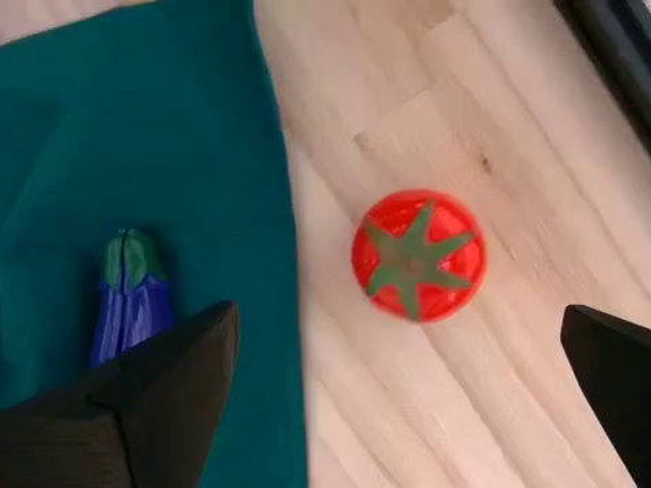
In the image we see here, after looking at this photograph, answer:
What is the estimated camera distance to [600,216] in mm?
202

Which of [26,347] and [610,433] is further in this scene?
[26,347]

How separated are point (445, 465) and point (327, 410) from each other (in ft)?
0.214

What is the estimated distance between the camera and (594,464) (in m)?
0.208

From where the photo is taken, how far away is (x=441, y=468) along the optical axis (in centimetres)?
21.4

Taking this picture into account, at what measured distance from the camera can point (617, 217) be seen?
201 mm

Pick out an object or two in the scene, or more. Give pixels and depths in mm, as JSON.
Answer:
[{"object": "red tomato", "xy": [419, 255], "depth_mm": 163}]

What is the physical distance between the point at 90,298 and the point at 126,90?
0.094 meters

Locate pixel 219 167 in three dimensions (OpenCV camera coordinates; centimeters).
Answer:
(-4.9, -3.5, 20.8)

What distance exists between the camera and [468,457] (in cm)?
21.3

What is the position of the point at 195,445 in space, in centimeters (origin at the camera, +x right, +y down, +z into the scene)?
(-2.4, 3.8, 8.4)

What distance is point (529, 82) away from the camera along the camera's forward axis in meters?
0.201

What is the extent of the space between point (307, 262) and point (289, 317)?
0.090 ft

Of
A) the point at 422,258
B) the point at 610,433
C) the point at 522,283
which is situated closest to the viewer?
the point at 610,433

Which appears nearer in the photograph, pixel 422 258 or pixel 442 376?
pixel 422 258

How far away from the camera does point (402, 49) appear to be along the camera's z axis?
0.673ft

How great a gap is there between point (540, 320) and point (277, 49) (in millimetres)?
180

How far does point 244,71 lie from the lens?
0.201 m
